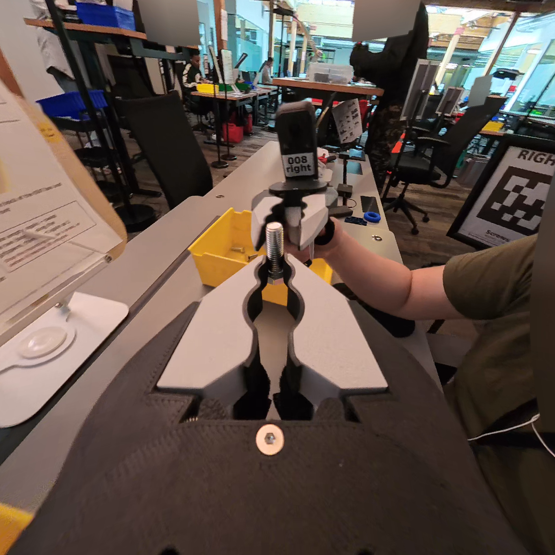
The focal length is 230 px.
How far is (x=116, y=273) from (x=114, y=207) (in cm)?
208.1

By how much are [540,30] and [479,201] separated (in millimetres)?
6893

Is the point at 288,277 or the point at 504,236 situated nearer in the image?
the point at 288,277

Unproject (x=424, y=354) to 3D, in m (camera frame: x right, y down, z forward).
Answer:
(0.283, 0.149, 0.449)

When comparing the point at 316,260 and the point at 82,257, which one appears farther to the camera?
the point at 316,260

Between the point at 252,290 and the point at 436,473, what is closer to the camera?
the point at 436,473

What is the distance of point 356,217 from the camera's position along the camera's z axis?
0.93m

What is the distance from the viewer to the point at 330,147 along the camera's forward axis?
1.73 metres

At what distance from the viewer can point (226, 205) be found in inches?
33.91

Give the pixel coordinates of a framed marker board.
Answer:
(510,204)

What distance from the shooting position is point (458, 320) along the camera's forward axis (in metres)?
1.53

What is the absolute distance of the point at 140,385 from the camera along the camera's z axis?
6.5 cm

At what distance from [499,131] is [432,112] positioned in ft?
3.46

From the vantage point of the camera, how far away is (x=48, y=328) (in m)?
0.41

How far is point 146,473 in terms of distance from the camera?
0.04 meters

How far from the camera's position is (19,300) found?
275mm

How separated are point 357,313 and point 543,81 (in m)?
7.26

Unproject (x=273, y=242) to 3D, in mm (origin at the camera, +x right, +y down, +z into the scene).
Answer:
(-2, -19, 129)

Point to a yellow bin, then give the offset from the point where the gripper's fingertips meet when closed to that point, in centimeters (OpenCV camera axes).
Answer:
(220, 258), offset (-11.0, -2.3, 30.3)

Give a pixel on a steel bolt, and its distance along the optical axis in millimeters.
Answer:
[274, 246], 130 millimeters
